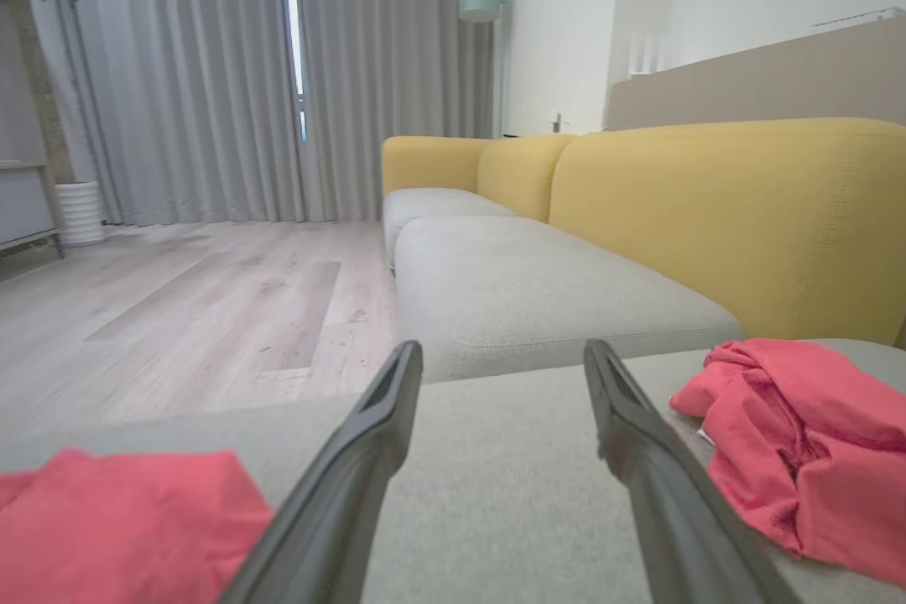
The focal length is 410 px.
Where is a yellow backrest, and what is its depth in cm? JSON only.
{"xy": [781, 212], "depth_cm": 68.9}
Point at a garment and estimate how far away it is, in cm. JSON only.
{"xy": [837, 471], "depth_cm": 21.7}
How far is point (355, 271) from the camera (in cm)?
201.6
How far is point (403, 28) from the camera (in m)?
2.971
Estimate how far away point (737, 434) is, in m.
0.251
